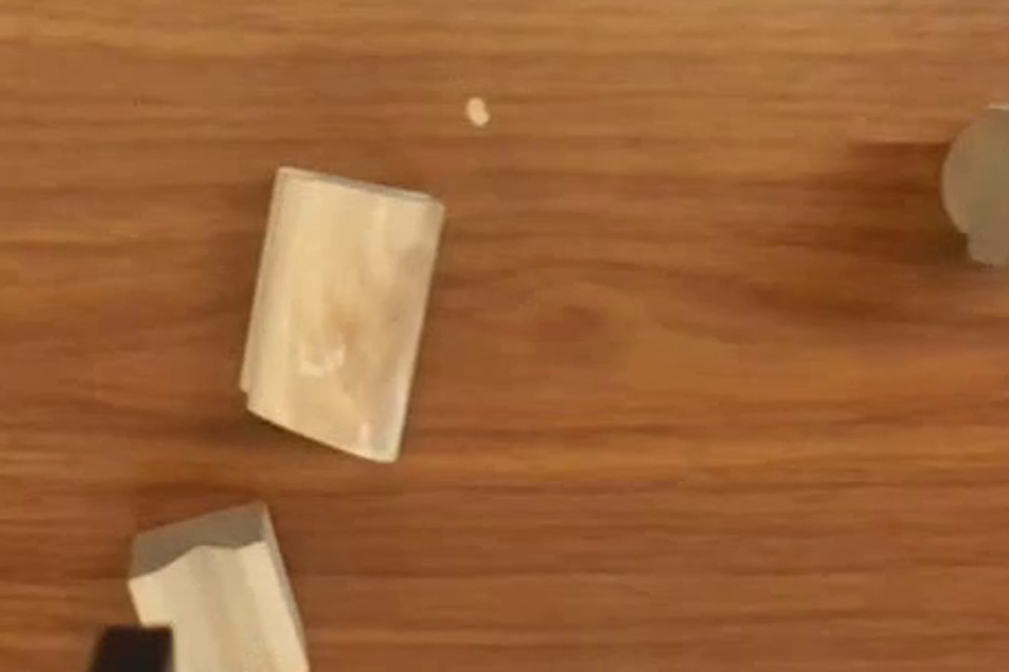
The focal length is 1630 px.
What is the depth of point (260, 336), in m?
0.31
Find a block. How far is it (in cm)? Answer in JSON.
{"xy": [355, 229], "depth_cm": 30.0}
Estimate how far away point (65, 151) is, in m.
0.32
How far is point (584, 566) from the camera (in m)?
0.36
